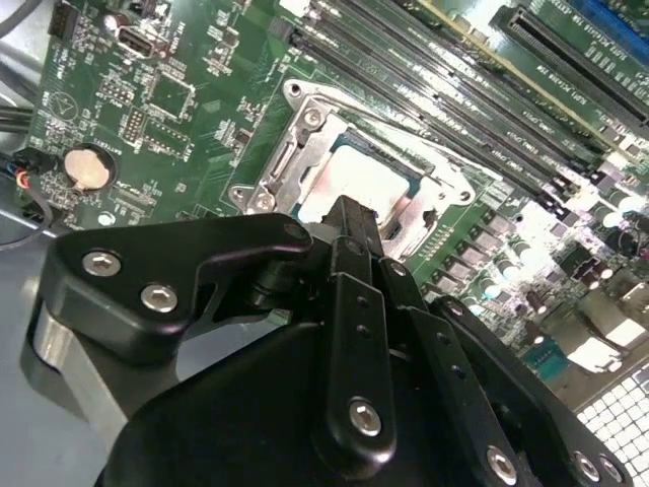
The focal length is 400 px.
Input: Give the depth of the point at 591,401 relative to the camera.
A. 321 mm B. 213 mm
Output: B. 213 mm
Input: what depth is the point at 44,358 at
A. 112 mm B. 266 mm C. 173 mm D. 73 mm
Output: D. 73 mm
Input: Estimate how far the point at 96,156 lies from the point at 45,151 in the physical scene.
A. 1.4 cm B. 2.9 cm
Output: B. 2.9 cm
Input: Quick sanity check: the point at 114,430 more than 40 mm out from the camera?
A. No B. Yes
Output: B. Yes
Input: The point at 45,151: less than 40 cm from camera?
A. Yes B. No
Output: A. Yes
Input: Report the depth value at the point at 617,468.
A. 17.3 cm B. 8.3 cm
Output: B. 8.3 cm
